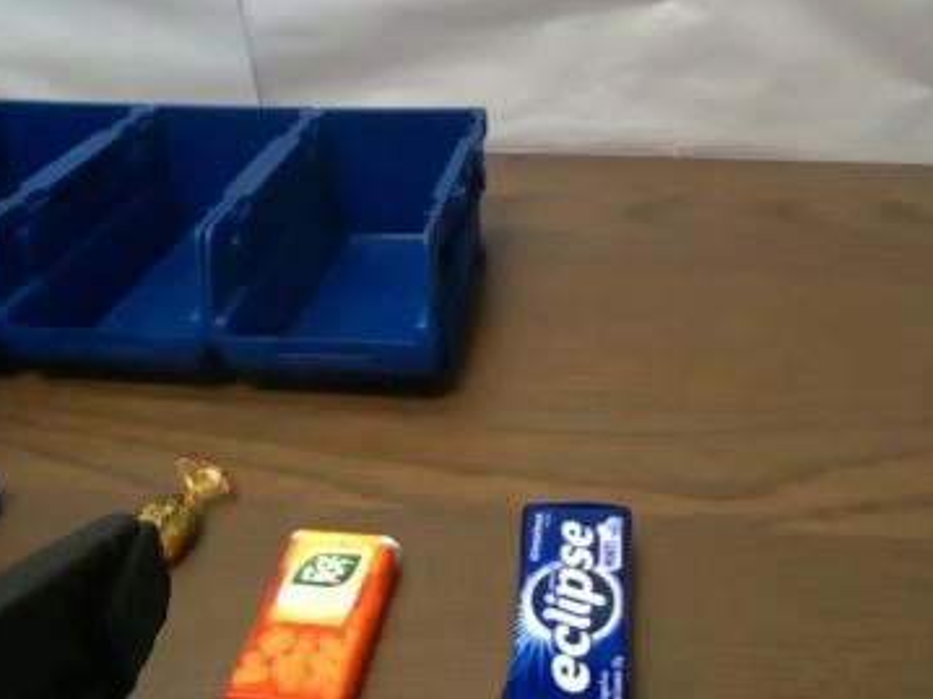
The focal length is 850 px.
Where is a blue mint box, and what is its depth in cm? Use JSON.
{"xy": [573, 645], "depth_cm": 25.1}
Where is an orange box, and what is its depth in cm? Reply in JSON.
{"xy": [300, 669], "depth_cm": 25.3}
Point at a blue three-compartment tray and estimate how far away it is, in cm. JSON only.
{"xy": [133, 224], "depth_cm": 46.5}
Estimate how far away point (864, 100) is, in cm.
59.2
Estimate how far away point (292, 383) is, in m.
0.396
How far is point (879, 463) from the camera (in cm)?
34.8
